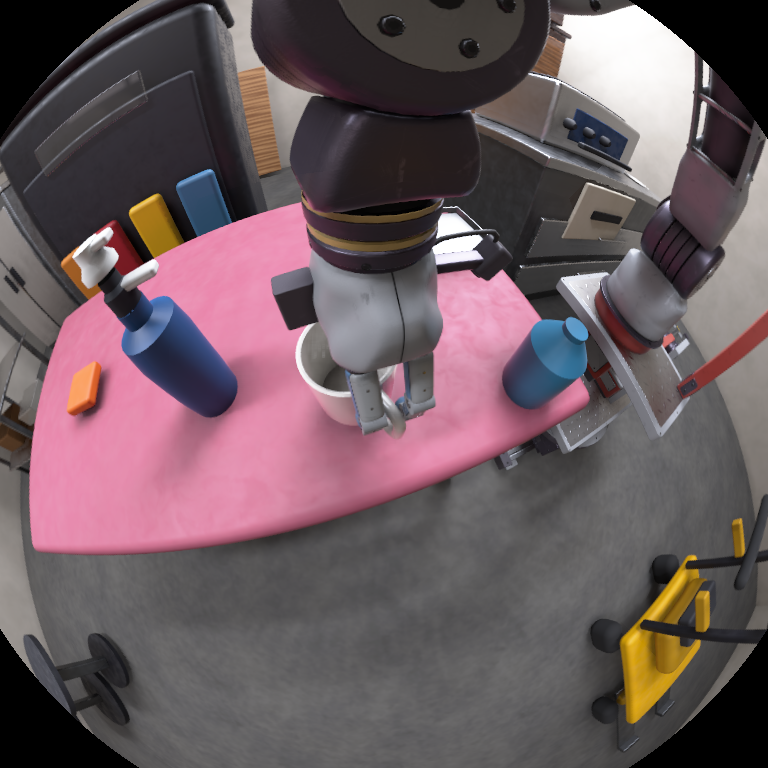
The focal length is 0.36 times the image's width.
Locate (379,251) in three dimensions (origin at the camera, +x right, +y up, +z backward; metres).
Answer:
(-0.002, 0.050, -0.095)

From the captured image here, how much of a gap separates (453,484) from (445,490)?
0.132ft

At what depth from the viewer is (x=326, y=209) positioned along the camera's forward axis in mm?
68

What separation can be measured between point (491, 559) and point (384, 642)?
528 millimetres

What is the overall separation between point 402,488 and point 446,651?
1022 mm

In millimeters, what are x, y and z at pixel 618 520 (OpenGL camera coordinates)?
(1157, -673, -882)

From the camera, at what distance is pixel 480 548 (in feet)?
2.89

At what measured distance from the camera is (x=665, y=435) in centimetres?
106.9

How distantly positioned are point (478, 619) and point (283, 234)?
1.38m

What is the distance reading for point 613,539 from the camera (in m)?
0.84

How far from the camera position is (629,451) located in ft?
3.41

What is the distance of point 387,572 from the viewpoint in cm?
84.4

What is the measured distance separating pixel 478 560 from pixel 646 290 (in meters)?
1.01

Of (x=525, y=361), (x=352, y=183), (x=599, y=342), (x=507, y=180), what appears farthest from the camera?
(x=507, y=180)

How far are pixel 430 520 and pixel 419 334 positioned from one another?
98.6 centimetres

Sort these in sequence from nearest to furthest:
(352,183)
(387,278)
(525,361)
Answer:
(352,183) < (387,278) < (525,361)

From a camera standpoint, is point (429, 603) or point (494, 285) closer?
point (494, 285)

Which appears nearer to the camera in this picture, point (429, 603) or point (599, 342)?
point (599, 342)

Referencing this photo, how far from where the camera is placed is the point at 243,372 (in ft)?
1.13

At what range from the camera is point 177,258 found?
47.9 centimetres

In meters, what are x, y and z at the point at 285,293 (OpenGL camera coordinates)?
(-0.047, 0.044, -0.122)

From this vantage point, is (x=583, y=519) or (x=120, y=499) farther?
(x=583, y=519)

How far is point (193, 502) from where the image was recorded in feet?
0.86
